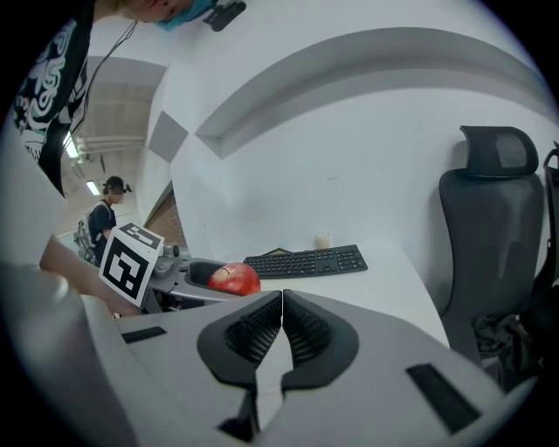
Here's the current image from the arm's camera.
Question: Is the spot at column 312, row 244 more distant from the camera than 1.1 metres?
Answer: Nope.

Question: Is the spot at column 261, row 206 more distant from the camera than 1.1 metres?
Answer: Nope.

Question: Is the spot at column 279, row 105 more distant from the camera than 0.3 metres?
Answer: Yep.

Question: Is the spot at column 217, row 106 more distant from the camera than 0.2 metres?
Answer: Yep.

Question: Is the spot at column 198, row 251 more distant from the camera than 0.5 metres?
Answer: Yep.

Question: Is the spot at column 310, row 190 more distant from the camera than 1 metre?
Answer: Nope.

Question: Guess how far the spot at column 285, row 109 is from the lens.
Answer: 0.483 metres.

